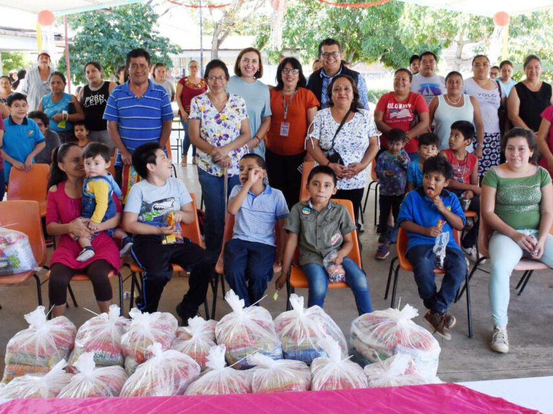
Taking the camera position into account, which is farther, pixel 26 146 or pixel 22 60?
pixel 22 60

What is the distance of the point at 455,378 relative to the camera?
9.25 ft

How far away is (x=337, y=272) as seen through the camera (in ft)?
10.2

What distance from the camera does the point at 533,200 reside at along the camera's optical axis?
344 cm

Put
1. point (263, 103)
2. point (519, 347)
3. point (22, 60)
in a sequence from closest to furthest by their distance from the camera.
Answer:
1. point (519, 347)
2. point (263, 103)
3. point (22, 60)

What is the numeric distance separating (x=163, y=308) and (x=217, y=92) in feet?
4.87

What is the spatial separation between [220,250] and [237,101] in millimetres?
1038

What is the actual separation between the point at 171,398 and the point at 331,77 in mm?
3564

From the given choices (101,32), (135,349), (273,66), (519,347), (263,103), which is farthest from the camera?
(273,66)

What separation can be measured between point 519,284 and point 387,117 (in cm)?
175

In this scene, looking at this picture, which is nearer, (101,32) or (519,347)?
(519,347)

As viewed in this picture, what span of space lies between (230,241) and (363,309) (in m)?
0.87

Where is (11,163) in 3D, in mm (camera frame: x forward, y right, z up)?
(4668, -2147, 351)

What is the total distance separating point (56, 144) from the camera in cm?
524

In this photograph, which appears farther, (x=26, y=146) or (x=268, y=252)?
(x=26, y=146)

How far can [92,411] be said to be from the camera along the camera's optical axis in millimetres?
1293

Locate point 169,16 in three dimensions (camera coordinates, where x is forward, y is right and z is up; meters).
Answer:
(25.75, -4.81, 8.61)

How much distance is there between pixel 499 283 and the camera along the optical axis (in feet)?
10.6

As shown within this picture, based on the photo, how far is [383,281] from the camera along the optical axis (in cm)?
416

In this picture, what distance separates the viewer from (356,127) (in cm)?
396

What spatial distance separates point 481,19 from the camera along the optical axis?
43.8ft

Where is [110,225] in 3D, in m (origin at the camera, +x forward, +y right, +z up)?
(3.30, -0.95, -0.11)

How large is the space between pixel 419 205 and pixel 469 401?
2.26m
